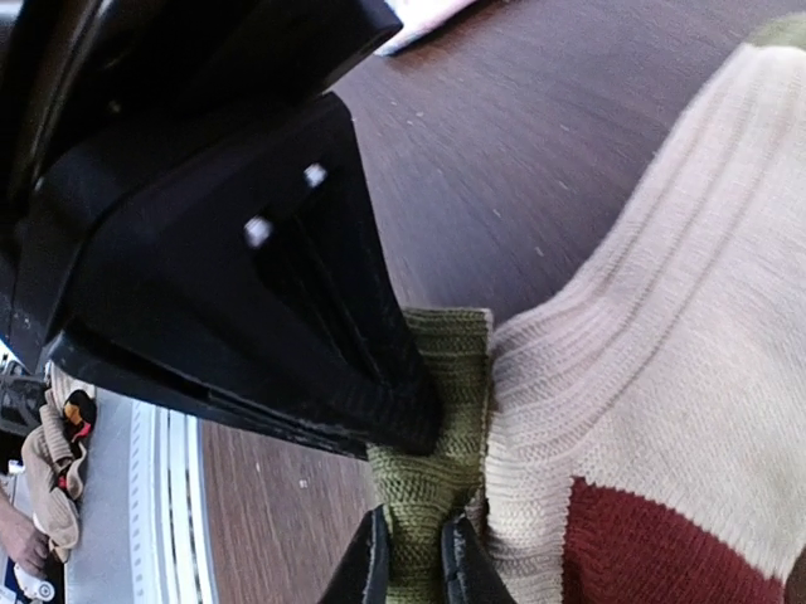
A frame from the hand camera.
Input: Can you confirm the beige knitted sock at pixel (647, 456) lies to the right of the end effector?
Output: Yes.
